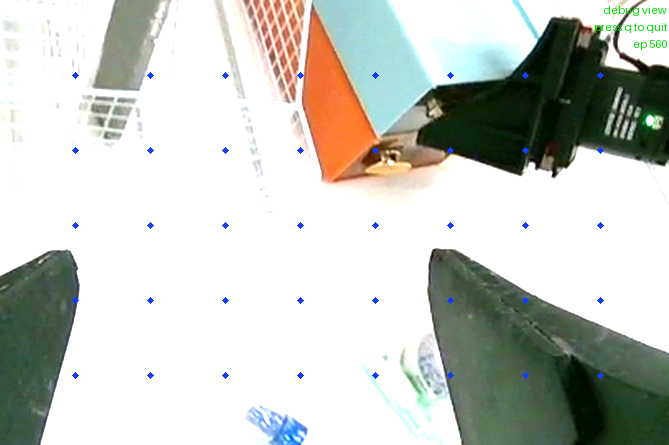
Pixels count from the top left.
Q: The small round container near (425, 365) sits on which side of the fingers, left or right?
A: Right, judging by the image.
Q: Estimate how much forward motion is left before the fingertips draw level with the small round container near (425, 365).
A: Approx. 117 millimeters.
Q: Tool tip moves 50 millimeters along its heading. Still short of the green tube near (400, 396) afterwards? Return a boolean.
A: True
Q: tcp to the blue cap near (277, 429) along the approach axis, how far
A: Approx. 58 millimeters.
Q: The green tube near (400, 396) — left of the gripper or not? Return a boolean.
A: False
